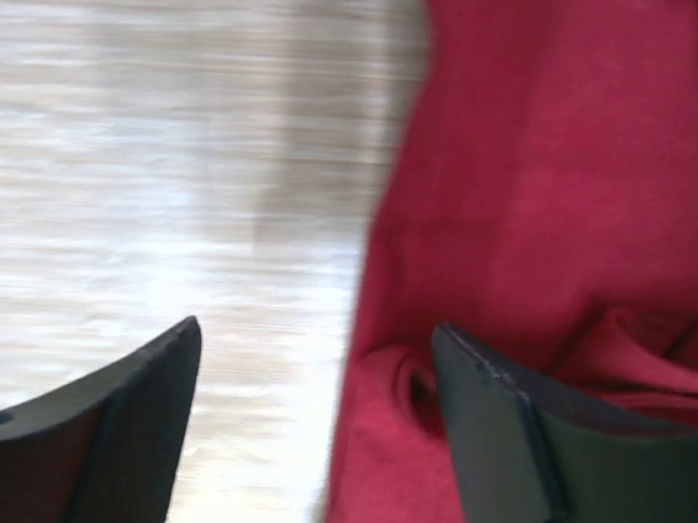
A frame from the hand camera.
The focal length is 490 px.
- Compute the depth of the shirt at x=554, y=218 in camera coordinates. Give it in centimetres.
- Estimated at 16.6 cm.
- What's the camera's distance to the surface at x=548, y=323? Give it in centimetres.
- Maybe 17.9 cm.
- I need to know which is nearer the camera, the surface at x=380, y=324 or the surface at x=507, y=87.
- Closer: the surface at x=507, y=87
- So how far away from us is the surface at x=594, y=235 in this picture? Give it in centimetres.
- Somewhere near 16.7 cm.
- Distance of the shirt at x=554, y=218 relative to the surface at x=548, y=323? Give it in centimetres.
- Looks like 4.0 cm.
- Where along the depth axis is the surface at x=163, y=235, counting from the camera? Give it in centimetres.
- 17.3 cm or so.
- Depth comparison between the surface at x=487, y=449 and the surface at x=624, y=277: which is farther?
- The surface at x=624, y=277 is the farther one.
